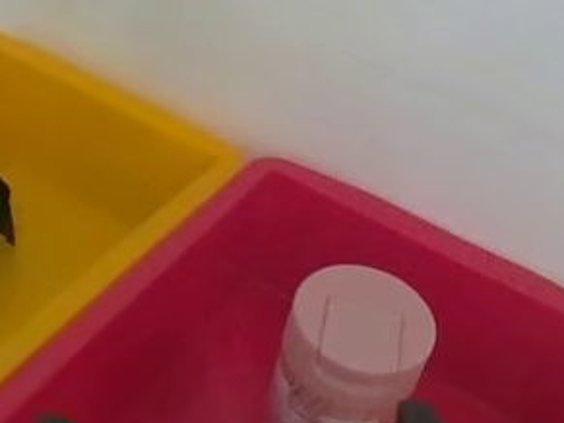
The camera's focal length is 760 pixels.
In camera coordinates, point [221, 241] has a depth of 12.6 inches.
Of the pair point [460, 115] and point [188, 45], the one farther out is point [188, 45].
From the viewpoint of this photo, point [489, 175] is 12.5 inches away.
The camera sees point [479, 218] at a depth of 12.9 inches.
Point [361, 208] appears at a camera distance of 13.1 inches.
